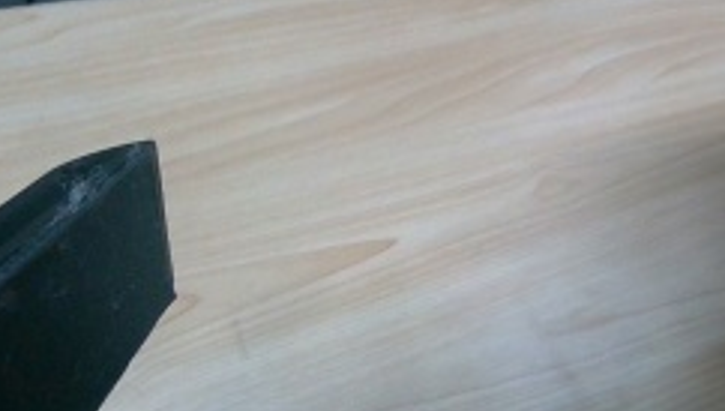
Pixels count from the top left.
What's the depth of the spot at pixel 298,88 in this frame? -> 30.3 cm
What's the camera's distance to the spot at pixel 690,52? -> 33.5 cm
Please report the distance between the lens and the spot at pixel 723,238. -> 25.3 cm
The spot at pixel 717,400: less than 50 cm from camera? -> Yes
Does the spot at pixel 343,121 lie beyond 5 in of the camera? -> Yes
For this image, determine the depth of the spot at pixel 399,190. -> 26.4 cm
